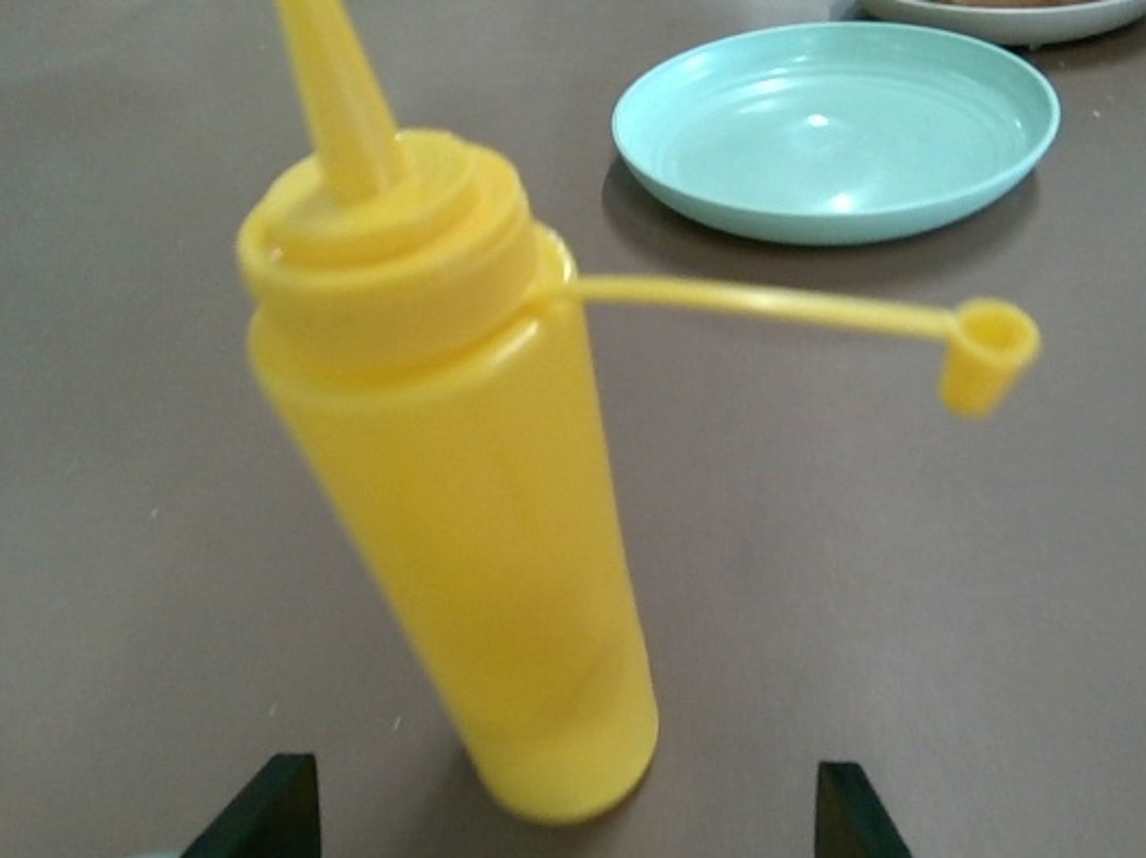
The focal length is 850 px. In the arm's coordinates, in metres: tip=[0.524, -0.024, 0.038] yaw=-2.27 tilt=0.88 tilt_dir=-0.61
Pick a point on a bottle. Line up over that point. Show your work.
Bottle: at (455, 490)
Going straight down, the gripper lands at: (589, 814)
Gap right in the image ≈ -0.003 m
Gap up in the image ≈ 0.005 m
Image right, in the arm's axes = (cos(yaw), sin(yaw)) = (cos(-2.27), sin(-2.27)) = (-0.644, -0.765)
Image up, in the arm's axes = (-sin(yaw), cos(yaw)) = (0.765, -0.644)
Move = gap right × image right + gap up × image up = -0.003 × (-0.644, -0.765) + 0.005 × (0.765, -0.644) = (0.006, -0.001) m
Goal = tip + move = (0.524, -0.024) + (0.006, -0.001) = (0.530, -0.025) m
Distance to move = √(0.006² + (-0.001)²) = 0.006 m
Lined up already (within 0.02 m)? 0.006 < 0.02, so yes
